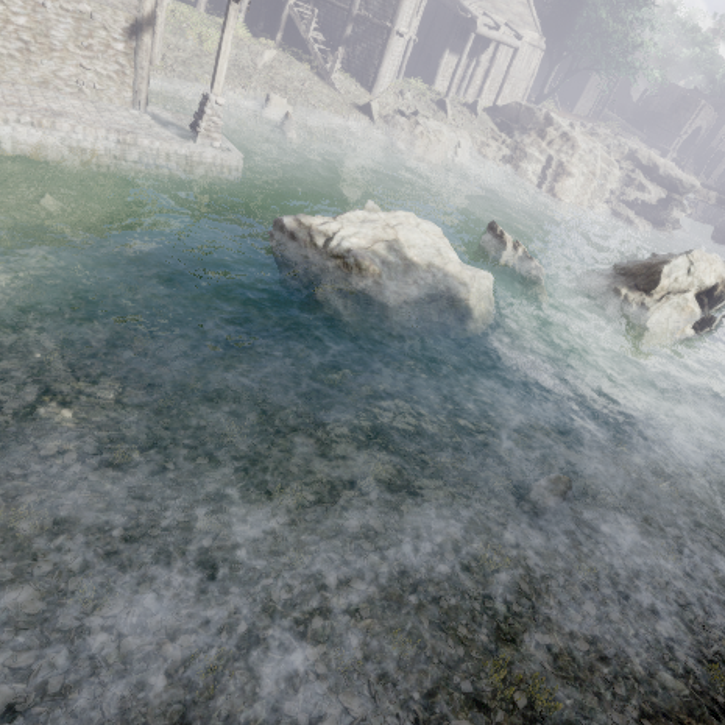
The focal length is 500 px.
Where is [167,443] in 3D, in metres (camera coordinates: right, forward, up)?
(-2.93, 7.87, -1.19)

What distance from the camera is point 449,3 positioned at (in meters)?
31.8

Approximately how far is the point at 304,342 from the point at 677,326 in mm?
14644

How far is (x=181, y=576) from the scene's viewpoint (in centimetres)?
625

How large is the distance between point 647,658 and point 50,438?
8540mm

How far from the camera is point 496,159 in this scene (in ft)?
100

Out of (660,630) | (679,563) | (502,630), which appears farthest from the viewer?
(679,563)

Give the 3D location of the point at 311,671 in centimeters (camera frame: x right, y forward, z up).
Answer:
(-52, 559, -324)

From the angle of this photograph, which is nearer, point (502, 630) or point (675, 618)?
point (502, 630)

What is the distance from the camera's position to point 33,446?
283 inches

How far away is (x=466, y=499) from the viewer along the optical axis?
853 cm

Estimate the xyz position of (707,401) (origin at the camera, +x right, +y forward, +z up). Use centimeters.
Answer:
(1076, 1509, -117)

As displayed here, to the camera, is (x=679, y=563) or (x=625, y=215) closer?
(x=679, y=563)

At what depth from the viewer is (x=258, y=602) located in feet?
20.2

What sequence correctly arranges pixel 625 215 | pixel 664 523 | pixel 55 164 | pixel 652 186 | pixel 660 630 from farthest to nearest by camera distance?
pixel 652 186 > pixel 625 215 > pixel 55 164 > pixel 664 523 > pixel 660 630

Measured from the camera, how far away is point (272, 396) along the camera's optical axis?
9425mm

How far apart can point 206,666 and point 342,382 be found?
576cm

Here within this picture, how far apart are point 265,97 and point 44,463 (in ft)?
68.1

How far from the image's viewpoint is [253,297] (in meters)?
12.0

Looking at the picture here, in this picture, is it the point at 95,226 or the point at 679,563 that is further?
the point at 95,226

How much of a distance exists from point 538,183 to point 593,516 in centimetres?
2776

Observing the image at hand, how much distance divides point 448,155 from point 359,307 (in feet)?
61.9

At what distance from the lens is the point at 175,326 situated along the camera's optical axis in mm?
10232
